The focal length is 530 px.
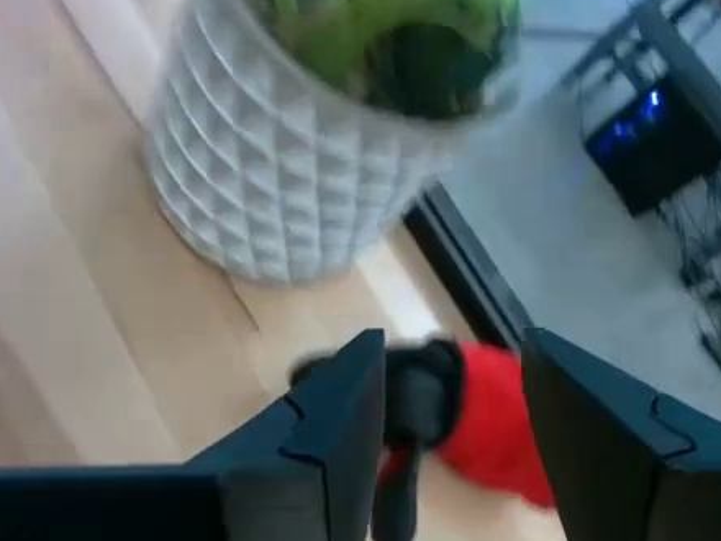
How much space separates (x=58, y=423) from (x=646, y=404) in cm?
20.9

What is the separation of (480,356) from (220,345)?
0.411 feet

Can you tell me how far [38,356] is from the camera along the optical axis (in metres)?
0.217

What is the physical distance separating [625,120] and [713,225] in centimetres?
62.2

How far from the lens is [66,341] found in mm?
225

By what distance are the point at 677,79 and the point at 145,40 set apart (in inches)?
90.45

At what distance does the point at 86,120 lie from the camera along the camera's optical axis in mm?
277

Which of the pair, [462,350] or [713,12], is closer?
[462,350]

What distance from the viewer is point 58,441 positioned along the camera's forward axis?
0.680 feet

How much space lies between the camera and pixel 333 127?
18.8cm

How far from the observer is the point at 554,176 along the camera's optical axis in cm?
216.2

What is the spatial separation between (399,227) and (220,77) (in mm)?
179

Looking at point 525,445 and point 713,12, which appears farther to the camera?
point 713,12

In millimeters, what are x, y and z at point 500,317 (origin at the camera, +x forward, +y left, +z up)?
(330, -88, -29)

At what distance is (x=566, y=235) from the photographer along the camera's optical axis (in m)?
1.990

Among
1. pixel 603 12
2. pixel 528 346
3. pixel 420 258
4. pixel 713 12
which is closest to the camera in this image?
pixel 528 346

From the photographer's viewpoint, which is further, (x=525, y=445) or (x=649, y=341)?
(x=649, y=341)

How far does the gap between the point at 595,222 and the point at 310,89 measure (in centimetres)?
220.6

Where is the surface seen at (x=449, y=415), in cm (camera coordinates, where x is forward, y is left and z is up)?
(24.6, -4.2, -6.7)

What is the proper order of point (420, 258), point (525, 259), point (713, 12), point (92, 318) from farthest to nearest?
point (713, 12) > point (525, 259) > point (420, 258) > point (92, 318)

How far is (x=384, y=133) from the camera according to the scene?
19.0 cm

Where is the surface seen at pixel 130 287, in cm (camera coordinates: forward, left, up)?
(24.8, 10.1, -0.8)

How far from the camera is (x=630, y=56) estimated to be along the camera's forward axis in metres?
2.454
